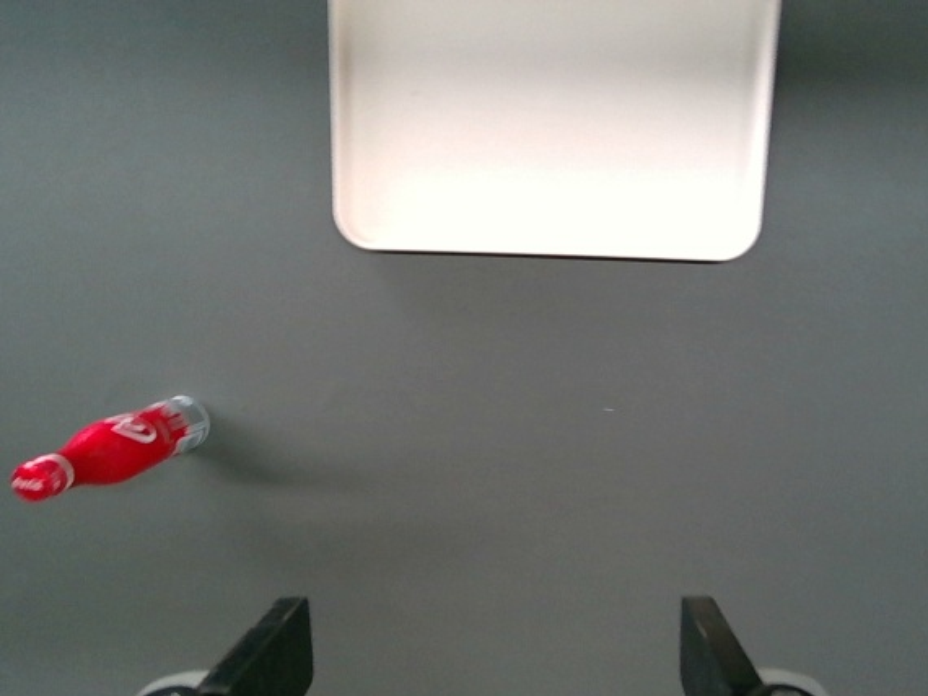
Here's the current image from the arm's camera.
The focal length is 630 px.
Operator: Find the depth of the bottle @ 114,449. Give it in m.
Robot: 0.491 m
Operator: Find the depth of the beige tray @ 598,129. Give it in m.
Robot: 0.555 m
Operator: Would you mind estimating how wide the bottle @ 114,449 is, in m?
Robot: 0.053 m
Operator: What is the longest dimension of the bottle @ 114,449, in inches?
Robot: 7.1 in
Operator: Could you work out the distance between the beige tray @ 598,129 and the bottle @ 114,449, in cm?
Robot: 48.2 cm
